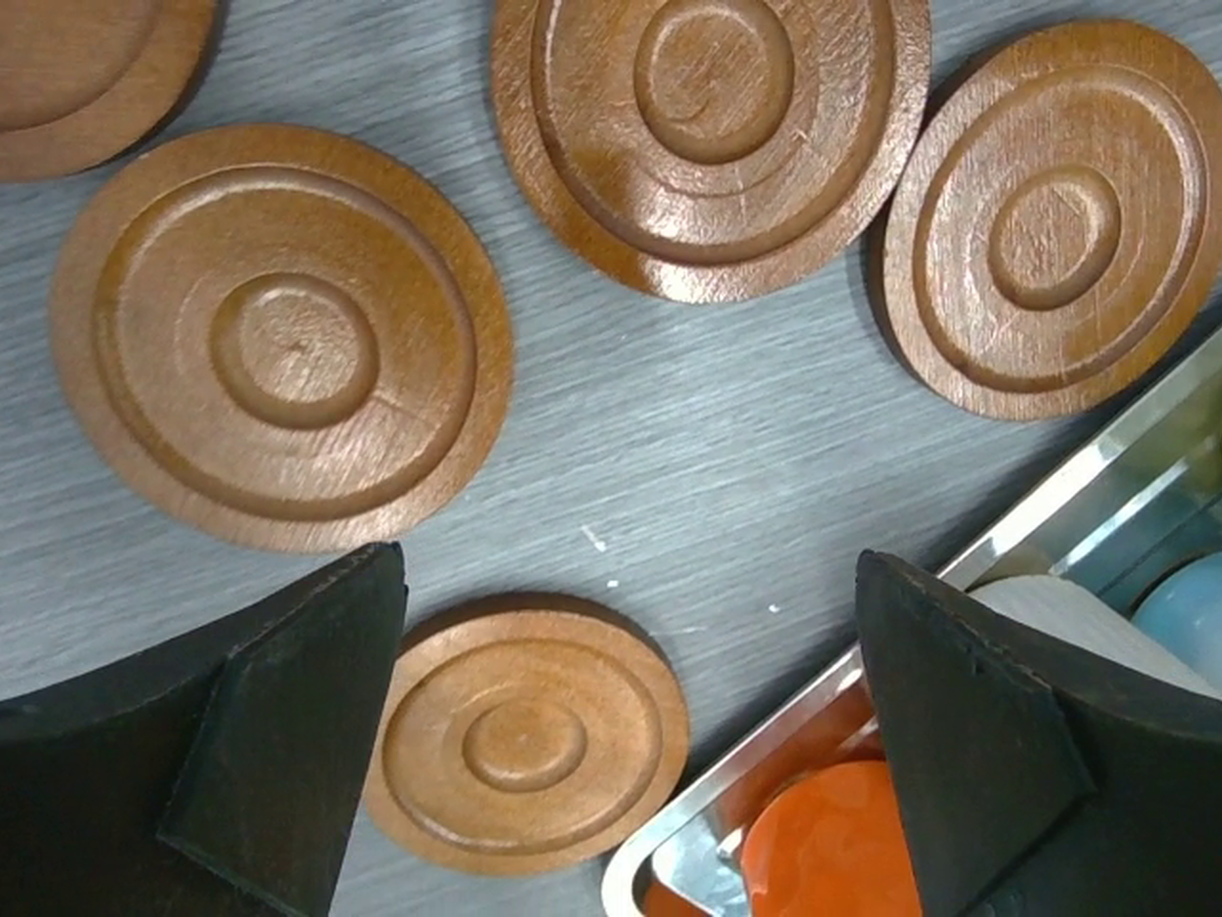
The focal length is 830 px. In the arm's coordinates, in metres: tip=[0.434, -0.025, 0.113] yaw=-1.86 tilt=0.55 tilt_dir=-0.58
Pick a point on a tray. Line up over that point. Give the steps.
Tray: pixel (1138, 488)
Spot straight below the gripper: (575, 413)
Offset right in the image ≈ 0.192 m
Offset up in the image ≈ -0.037 m
Image right, in the arm's axes = (cos(yaw), sin(yaw)) = (cos(-1.86), sin(-1.86)) = (-0.285, -0.958)
Image up, in the arm's axes = (-sin(yaw), cos(yaw)) = (0.958, -0.285)
Move = offset right × image right + offset up × image up = 0.192 × (-0.285, -0.958) + (-0.037) × (0.958, -0.285) = (-0.090, -0.173) m
New position = tip + move = (0.434, -0.025) + (-0.090, -0.173) = (0.344, -0.198) m
Distance to move = √((-0.090)² + (-0.173)²) = 0.195 m
Lined up before moving (within 0.02 m)? 0.195 ≥ 0.02, so no
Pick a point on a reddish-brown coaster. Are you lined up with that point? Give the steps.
Reddish-brown coaster: pixel (285, 335)
Spot straight below the gripper: (575, 413)
Offset right in the image ≈ -0.074 m
Offset up in the image ≈ 0.027 m
Image right, in the arm's axes = (cos(yaw), sin(yaw)) = (cos(-1.86), sin(-1.86)) = (-0.285, -0.958)
Image up, in the arm's axes = (-sin(yaw), cos(yaw)) = (0.958, -0.285)
Move = offset right × image right + offset up × image up = -0.074 × (-0.285, -0.958) + 0.027 × (0.958, -0.285) = (0.047, 0.063) m
New position = tip + move = (0.434, -0.025) + (0.047, 0.063) = (0.481, 0.038) m
Distance to move = √(0.047² + 0.063²) = 0.079 m
Lined up (within 0.02 m)? 0.079 ≥ 0.02, so no
